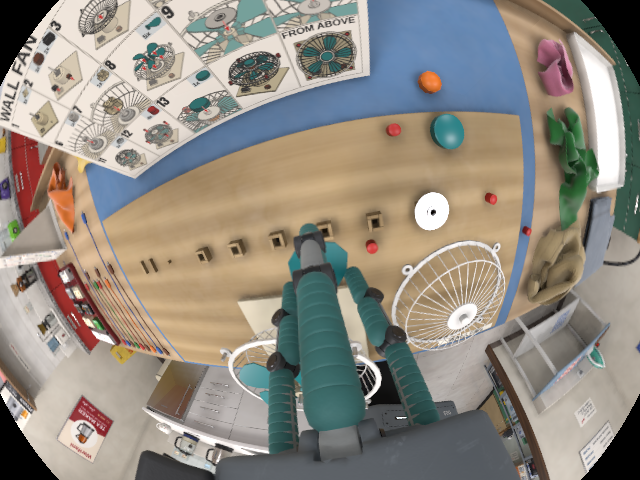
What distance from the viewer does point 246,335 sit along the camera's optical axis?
0.40 m

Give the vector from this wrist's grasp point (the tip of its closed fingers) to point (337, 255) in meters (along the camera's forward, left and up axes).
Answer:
(0.005, -0.015, 0.015)

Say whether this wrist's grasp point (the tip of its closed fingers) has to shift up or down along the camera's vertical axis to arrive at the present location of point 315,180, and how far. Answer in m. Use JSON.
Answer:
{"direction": "up", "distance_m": 0.105}

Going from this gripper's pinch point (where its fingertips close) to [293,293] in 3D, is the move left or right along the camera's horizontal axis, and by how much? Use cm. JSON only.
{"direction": "left", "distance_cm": 2.1}

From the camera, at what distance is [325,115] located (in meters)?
0.24

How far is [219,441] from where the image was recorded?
933 millimetres

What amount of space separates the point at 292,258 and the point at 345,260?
1.81 inches

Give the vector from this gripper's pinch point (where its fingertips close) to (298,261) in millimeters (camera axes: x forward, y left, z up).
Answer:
(-2, 17, 10)

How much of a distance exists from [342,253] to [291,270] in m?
0.04

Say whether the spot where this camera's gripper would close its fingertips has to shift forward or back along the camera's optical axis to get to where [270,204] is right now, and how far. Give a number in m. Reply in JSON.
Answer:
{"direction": "forward", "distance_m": 0.111}

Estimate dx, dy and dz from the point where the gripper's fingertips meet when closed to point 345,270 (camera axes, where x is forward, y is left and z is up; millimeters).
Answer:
(13, -23, 1)

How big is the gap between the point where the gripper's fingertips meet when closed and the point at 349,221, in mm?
133

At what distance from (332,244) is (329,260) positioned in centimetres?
1.5

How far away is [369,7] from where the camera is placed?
0.17m

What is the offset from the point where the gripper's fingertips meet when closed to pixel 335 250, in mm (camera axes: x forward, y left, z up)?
(3, -13, 19)

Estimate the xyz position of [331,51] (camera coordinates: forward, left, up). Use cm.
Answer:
(16.8, -1.2, 20.5)

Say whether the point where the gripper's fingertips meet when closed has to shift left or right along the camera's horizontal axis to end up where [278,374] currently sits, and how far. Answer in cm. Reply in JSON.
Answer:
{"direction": "left", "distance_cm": 2.4}

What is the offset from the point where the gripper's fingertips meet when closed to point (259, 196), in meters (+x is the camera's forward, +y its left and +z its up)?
(0.107, 0.082, 0.087)

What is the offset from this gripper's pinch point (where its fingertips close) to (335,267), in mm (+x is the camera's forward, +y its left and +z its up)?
(9, -14, 4)

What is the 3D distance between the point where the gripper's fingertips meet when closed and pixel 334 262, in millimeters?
17
